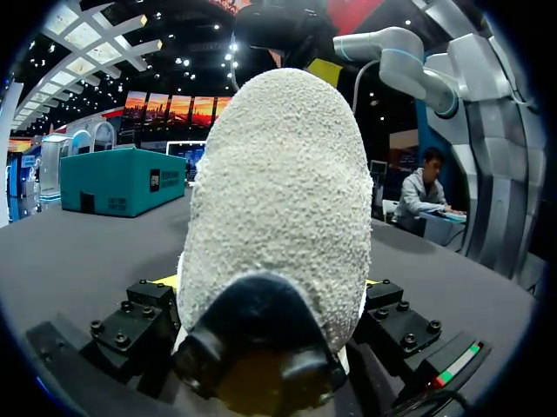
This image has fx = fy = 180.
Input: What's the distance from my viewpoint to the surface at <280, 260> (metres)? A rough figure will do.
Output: 0.05 m
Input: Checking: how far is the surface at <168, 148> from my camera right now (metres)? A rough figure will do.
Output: 4.34 m
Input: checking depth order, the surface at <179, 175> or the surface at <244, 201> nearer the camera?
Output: the surface at <244, 201>
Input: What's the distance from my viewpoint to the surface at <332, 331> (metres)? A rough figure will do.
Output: 0.05 m
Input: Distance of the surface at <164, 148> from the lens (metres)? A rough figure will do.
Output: 4.31 m
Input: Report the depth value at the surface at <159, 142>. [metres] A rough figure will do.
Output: 4.22 m
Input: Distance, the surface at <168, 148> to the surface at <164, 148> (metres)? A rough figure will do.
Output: 0.11 m
